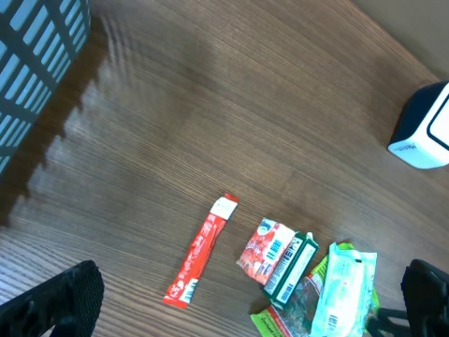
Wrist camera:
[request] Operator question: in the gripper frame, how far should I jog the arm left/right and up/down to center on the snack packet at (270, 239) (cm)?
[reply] 2 centimetres right and 17 centimetres down
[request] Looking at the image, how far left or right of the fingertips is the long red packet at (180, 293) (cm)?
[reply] 9 centimetres left
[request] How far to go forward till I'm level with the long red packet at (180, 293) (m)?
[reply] 0.20 metres
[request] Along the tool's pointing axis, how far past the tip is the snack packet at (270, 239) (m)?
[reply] 0.23 metres
